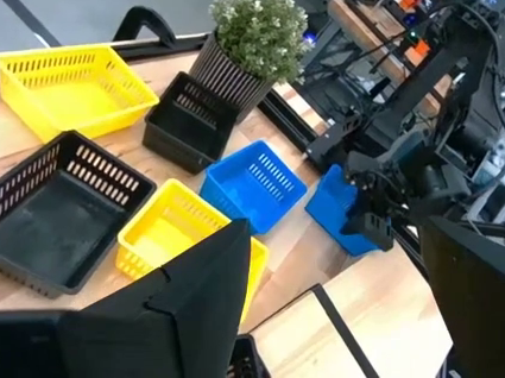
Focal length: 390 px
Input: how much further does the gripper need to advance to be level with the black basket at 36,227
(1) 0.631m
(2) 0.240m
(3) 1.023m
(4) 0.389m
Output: 2
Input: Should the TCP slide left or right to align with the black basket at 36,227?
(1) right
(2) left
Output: 2
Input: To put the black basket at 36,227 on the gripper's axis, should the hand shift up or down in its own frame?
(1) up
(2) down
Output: 2
